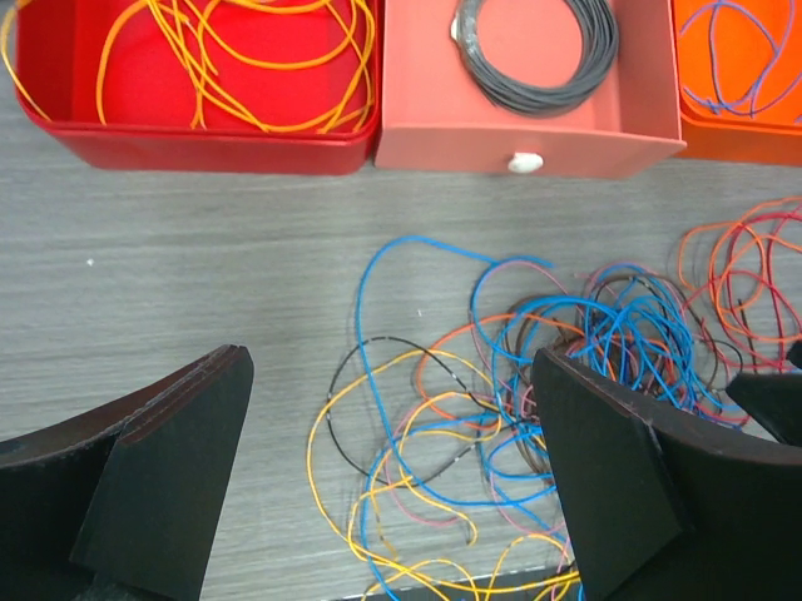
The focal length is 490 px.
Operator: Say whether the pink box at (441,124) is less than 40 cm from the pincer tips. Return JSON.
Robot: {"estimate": true}
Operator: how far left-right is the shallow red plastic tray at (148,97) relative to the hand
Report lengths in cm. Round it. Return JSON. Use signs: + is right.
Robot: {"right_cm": -15}
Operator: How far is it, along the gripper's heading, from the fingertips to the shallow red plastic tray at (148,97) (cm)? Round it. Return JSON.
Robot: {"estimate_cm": 21}
